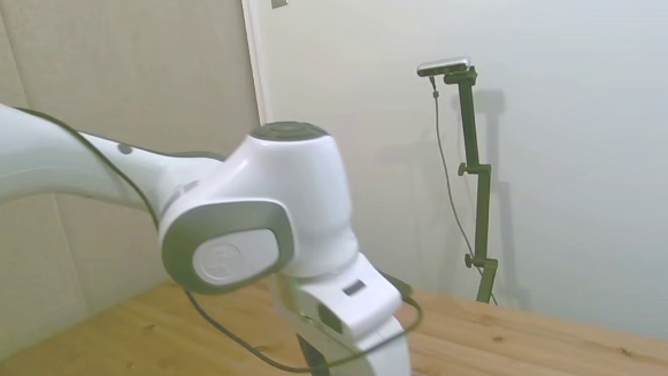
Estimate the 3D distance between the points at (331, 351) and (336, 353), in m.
0.008
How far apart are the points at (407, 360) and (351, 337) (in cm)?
6.1
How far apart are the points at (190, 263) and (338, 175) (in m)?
0.146
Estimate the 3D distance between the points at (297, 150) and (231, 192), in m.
0.064
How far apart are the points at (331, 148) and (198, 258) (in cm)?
14.5
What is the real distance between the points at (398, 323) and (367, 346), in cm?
3.9
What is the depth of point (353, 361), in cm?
44.0
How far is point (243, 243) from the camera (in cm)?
36.6
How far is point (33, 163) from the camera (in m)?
0.374
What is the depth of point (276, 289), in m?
0.534
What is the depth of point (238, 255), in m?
0.369
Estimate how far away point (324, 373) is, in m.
0.566
